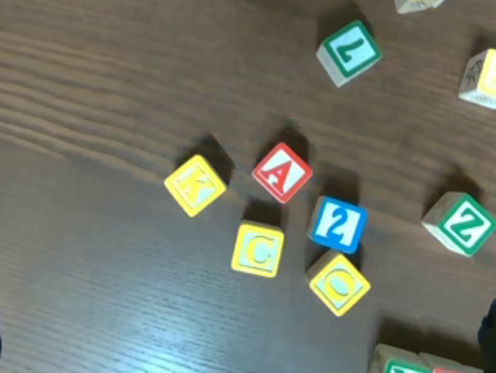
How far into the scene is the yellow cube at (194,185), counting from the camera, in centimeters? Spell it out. Thirty-three centimetres.
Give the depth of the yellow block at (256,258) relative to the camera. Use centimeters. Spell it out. Thirty-two centimetres.
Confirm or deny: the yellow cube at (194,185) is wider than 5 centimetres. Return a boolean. False
